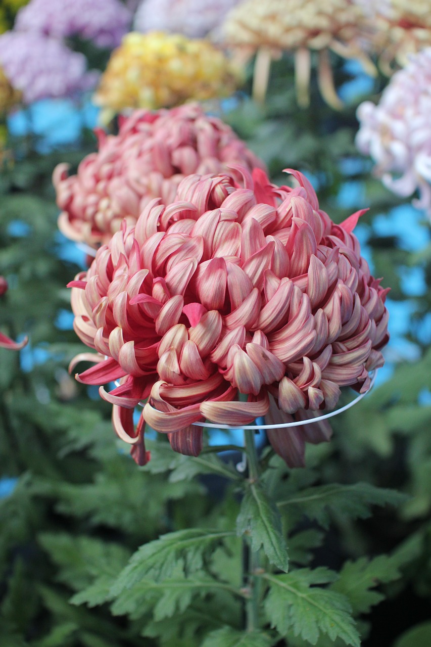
The blurred background flower at <143, 168> is how far from the camera?
(A) 14.1 inches
(B) 23.1 inches
(C) 8.6 inches
(D) 38.0 inches
Answer: (B)
The white wire hoop at <295, 422> is how far from the spot at <293, 320>?
(A) 2.1 inches
(B) 0.4 inches
(C) 1.2 inches
(D) 0.7 inches
Answer: (A)
Say which is more distant from the camera: the yellow chrysanthemum at <164, 72> or the white wire hoop at <295, 422>.
(A) the white wire hoop
(B) the yellow chrysanthemum
Answer: (B)
Compute the depth of the spot at <195, 315> in camera coordinates.
(A) 17.3 inches
(B) 25.8 inches
Answer: (A)
Taking depth into account, what's the distance between the yellow chrysanthemum at <164, 72> and the pink chrysanthemum flower at <230, 312>?
(A) 8.1 inches
(B) 17.2 inches
Answer: (B)
Distance from the green stem at <248, 547> to the green serrated leaf at <167, 595>?
(A) 2.2 inches
(B) 1.1 inches
(C) 0.5 inches
Answer: (A)
If I'm looking through this camera, how far away is the green stem at <248, 547>?
(A) 22.2 inches
(B) 46.1 inches
Answer: (A)
does the camera sit more than 40 inches from the green serrated leaf at <167, 595>
(A) No
(B) Yes
Answer: (A)
